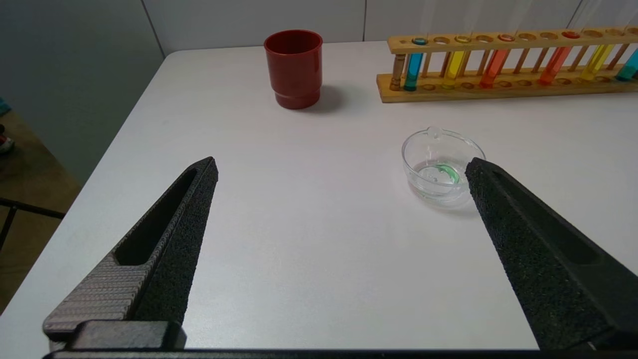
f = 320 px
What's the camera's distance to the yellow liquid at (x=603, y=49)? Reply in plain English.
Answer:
The photo places the yellow liquid at (x=603, y=49) at a depth of 446 mm.
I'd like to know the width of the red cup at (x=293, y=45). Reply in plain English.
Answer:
From the image, the width of the red cup at (x=293, y=45) is estimated at 73 mm.
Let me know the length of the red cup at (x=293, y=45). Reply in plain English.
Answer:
Measured along its longest side, the red cup at (x=293, y=45) is about 114 mm.
